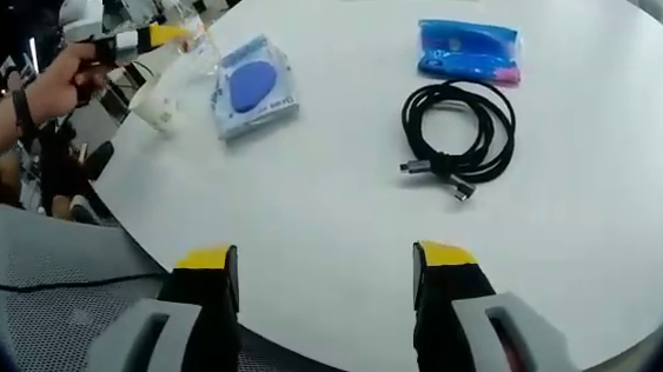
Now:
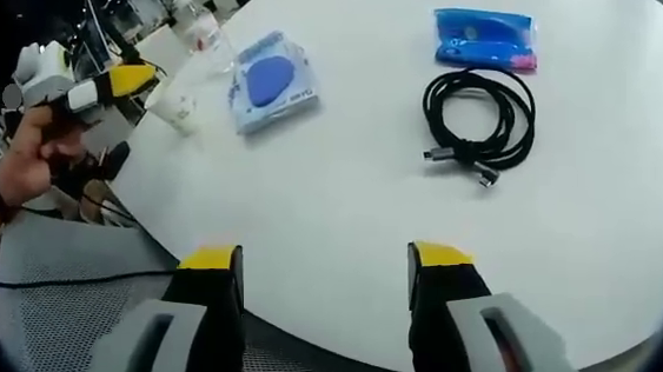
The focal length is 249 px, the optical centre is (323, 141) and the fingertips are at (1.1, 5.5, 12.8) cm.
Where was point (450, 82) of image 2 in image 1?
[430, 95]
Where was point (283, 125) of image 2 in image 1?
[264, 132]
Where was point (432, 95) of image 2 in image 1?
[412, 107]
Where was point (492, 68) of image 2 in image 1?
[474, 81]
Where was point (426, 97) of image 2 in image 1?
[406, 108]
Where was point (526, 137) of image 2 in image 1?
[506, 150]
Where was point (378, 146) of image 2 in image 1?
[356, 157]
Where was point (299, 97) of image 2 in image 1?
[280, 104]
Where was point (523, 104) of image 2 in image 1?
[503, 117]
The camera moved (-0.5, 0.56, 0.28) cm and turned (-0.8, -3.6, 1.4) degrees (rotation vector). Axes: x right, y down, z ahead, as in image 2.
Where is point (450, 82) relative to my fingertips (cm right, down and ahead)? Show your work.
Match in image 1: (430, 95)
Lens distortion: too large to triangulate
Depth ≈ 21.7 cm
Right of the camera ≈ 12.4 cm
Down from the camera ≈ -5.7 cm
Offset = (right, down, depth) - fingertips = (12.4, -5.7, 21.7) - (1.1, 5.5, 12.8) = (11.3, -11.2, 8.9) cm
Would the fingertips close on that exact spot? no
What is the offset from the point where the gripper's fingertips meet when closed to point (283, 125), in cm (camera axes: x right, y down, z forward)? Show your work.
Match in image 1: (264, 132)
Lens distortion: small
Corrected for the turn = (264, 132) rotated by (0.8, 3.6, -1.4) degrees = (280, 130)
Shift in y = 130 - 125 = 5 px, too small to triangulate
Depth ≈ 28.5 cm
Right of the camera = (x - centre x) × depth / focal length = (283 - 323) × 28.5 / 249 = -4.6 cm
Down from the camera = (y - centre y) × depth / focal length = (125 - 141) × 28.5 / 249 = -1.8 cm
Offset = (right, down, depth) - fingertips = (-4.6, -1.8, 28.5) - (1.1, 5.5, 12.8) = (-5.7, -7.3, 15.7) cm
Would the fingertips close on that exact spot? no
